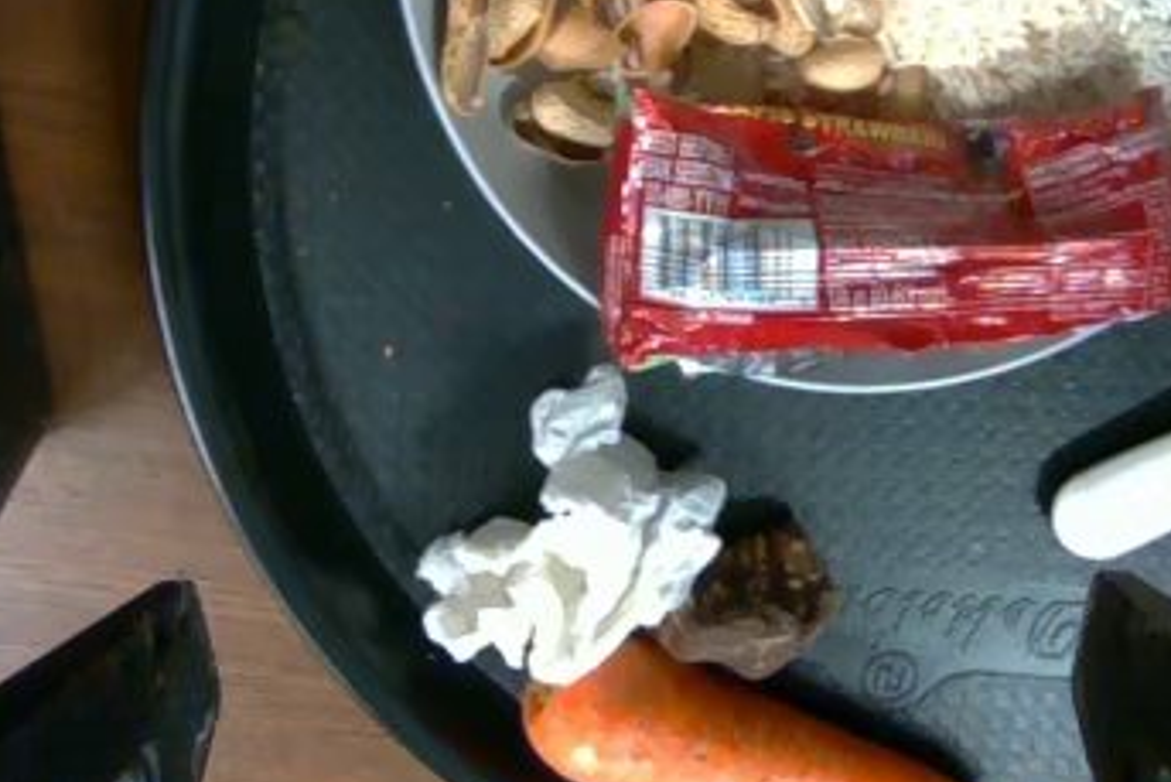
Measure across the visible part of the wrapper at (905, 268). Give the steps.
True size ~ 4.4 cm
Edge pixels: (902, 123), (908, 349)
Size in the image = sqrt((908 - 902)**2 + (349 - 123)**2) = 226 px
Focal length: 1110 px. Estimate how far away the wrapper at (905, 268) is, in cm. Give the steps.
Depth = focal length * true size / size in the image = 1110 * 4.4 / 226 = 21.6 cm
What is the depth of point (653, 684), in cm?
23.6
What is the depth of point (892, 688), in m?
0.270
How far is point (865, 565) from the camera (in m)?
0.261
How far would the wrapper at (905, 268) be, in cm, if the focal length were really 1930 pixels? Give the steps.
Depth = focal length * true size / size in the image = 1930 * 4.4 / 226 = 37.6 cm
